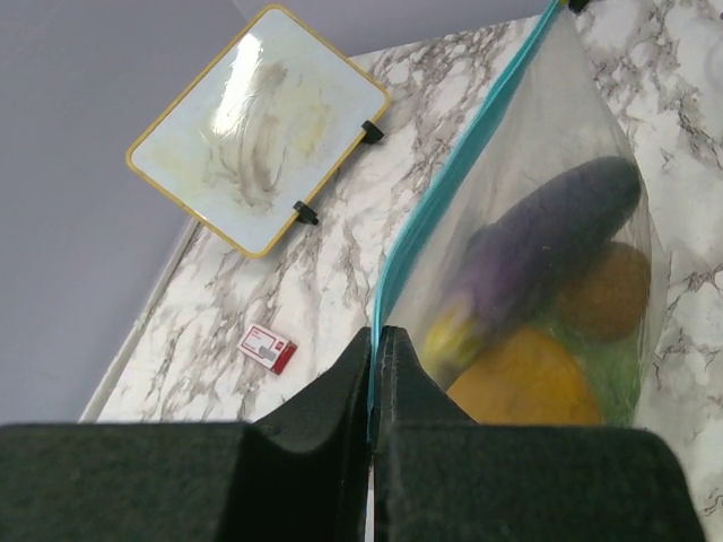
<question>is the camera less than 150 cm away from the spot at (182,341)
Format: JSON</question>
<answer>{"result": true}</answer>
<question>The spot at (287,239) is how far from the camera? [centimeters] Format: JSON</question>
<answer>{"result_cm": 67.0}</answer>
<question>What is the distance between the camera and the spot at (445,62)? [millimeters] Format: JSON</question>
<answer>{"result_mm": 717}</answer>
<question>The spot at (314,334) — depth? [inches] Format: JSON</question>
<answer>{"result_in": 22.0}</answer>
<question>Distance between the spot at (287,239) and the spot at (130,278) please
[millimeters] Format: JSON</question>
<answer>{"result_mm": 256}</answer>
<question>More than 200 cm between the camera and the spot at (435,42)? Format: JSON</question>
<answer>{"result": false}</answer>
